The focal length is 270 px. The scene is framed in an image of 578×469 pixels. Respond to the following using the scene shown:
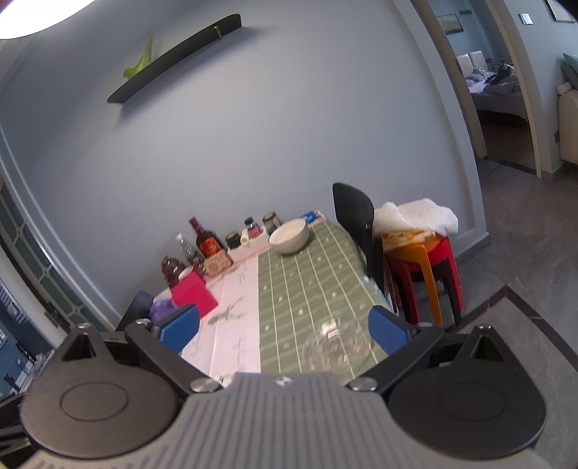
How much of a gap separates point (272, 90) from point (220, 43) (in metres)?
0.305

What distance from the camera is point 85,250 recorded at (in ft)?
3.799

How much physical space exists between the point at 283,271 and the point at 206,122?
66.8cm

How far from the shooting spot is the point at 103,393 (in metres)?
0.045

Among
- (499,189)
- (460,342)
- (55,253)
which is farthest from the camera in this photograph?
(499,189)

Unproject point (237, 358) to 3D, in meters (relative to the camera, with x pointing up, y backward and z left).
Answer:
(-0.299, -0.650, 0.121)

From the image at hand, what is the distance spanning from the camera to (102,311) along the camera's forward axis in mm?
1309

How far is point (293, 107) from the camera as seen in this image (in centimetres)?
100.0

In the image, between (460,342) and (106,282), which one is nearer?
(460,342)

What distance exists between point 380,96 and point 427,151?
35.1cm

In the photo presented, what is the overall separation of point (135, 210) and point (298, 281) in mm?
825

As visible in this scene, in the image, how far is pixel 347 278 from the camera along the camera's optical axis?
0.695 meters

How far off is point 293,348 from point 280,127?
32.96 inches

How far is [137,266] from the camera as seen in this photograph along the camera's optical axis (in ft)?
3.992

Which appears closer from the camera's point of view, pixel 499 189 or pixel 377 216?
pixel 377 216

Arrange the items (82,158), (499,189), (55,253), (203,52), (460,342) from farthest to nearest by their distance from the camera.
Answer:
(499,189) > (55,253) > (82,158) > (203,52) > (460,342)

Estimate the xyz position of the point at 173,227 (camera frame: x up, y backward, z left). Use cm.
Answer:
(7.1, -115.5, 50.0)

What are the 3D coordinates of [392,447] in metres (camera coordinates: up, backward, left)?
(-0.037, -0.036, -0.019)

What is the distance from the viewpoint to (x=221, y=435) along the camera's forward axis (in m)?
0.040

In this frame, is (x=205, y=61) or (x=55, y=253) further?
(x=55, y=253)

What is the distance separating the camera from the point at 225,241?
46.82 inches

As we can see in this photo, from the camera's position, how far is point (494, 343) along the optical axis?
6.4 centimetres

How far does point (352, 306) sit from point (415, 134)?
0.925 metres
